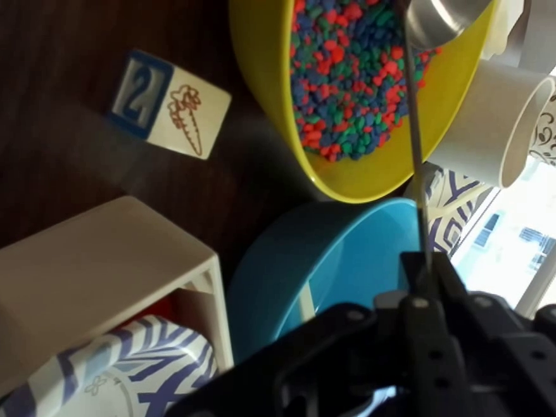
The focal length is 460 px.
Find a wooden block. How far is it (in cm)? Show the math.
Pixel: (170, 106)
Opposite edges: (153, 143), (183, 69)
Size in the image = sqrt((183 - 153)**2 + (143 - 69)**2) = 80 px
True size ~ 2.9 cm
Distance from the camera = focal length * true size / size in the image = 460 * 2.9 / 80 = 16.7 cm
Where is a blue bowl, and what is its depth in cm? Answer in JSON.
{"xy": [352, 248], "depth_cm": 36.8}
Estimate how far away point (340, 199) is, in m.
0.22
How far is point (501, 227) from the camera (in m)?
1.38
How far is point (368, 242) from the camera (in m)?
0.36
